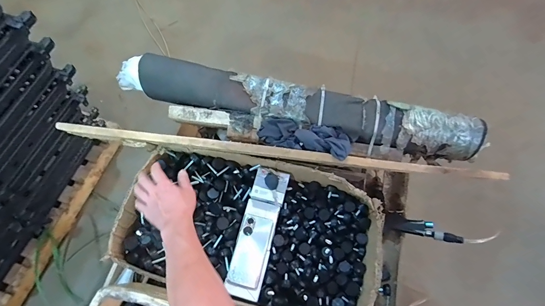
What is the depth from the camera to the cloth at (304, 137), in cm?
71.2
